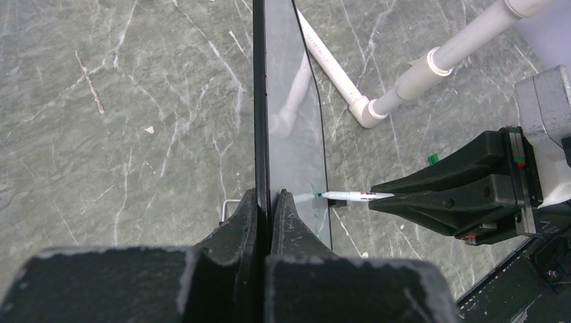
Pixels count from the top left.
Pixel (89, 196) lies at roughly 36.5 cm from the camera.
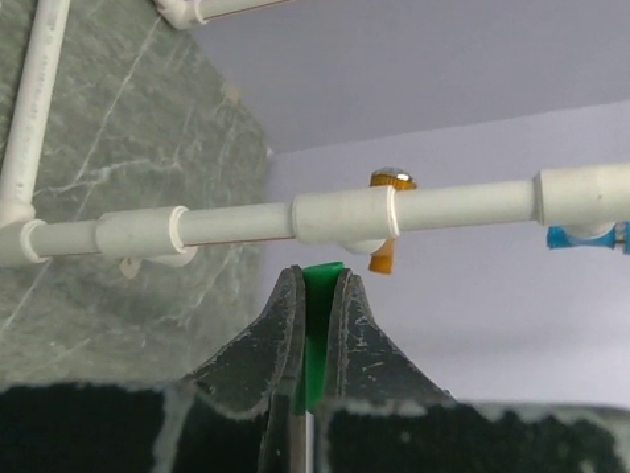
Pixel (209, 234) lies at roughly 38.9 cm from the camera.
